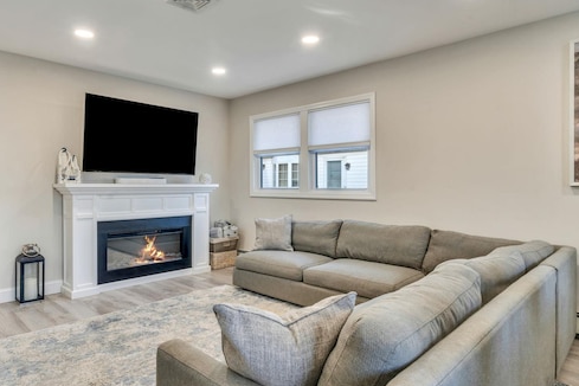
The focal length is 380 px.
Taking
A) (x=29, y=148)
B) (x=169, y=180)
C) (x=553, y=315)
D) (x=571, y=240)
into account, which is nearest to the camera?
(x=553, y=315)

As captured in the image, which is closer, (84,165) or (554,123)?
(554,123)

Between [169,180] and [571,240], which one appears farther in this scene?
[169,180]

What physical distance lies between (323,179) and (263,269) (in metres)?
1.55

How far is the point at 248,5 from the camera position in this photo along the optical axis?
9.47 ft

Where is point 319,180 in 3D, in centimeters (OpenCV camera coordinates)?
(38, -16, 503)

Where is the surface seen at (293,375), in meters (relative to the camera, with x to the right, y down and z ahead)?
(0.01, 0.52, 1.10)

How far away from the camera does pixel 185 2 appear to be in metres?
2.80

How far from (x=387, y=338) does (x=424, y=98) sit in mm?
3478

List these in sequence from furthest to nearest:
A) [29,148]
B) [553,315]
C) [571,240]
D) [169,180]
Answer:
1. [169,180]
2. [29,148]
3. [571,240]
4. [553,315]

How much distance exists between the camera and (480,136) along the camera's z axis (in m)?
3.66

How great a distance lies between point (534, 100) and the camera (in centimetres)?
337

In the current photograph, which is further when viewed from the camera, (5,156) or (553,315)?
(5,156)

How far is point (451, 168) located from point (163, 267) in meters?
3.55

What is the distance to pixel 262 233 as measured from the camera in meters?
4.51

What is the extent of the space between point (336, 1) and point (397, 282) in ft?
7.45

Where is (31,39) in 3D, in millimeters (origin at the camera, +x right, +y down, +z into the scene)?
(-2427, -1440, 3395)

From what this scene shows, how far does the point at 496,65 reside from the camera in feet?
11.6

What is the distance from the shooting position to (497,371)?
1272 mm

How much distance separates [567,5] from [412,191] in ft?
6.41

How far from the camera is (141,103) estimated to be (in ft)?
15.4

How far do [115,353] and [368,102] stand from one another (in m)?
3.56

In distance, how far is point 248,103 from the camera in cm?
580
